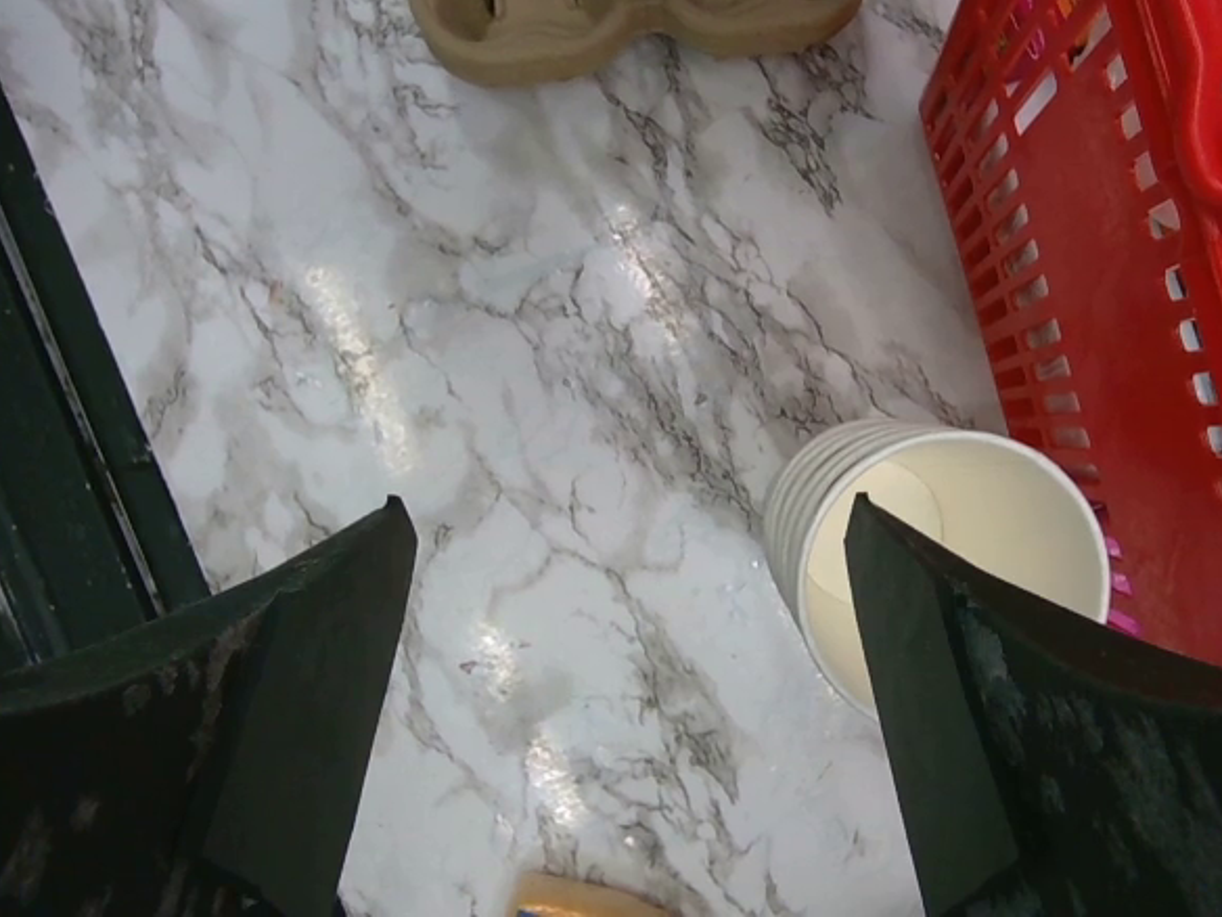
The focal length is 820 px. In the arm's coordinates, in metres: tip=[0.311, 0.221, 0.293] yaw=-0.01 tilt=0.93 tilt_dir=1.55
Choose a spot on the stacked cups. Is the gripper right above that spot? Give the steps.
Stacked cups: pixel (1011, 509)
Spot straight below the gripper: (640, 489)
Error right in the image ≈ 0.123 m
Error up in the image ≈ -0.004 m
Image right, in the arm's axes = (cos(yaw), sin(yaw)) = (cos(-0.01), sin(-0.01)) = (1.000, -0.010)
Image up, in the arm's axes = (-sin(yaw), cos(yaw)) = (0.010, 1.000)
Move = error right × image right + error up × image up = 0.123 × (1.000, -0.010) + (-0.004) × (0.010, 1.000) = (0.123, -0.005) m
Goal = tip + move = (0.311, 0.221) + (0.123, -0.005) = (0.434, 0.216) m
Length of the move = √(0.123² + (-0.005)²) = 0.123 m
Lined up (within 0.02 m)? 0.123 ≥ 0.02, so no
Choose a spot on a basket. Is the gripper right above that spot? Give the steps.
Basket: pixel (1074, 227)
Spot straight below the gripper: (640, 489)
Error right in the image ≈ 0.153 m
Error up in the image ≈ 0.094 m
Image right, in the arm's axes = (cos(yaw), sin(yaw)) = (cos(-0.01), sin(-0.01)) = (1.000, -0.010)
Image up, in the arm's axes = (-sin(yaw), cos(yaw)) = (0.010, 1.000)
Move = error right × image right + error up × image up = 0.153 × (1.000, -0.010) + 0.094 × (0.010, 1.000) = (0.154, 0.092) m
Goal = tip + move = (0.311, 0.221) + (0.154, 0.092) = (0.465, 0.313) m
Length of the move = √(0.154² + 0.092²) = 0.179 m
Lined up (within 0.02 m)? 0.179 ≥ 0.02, so no
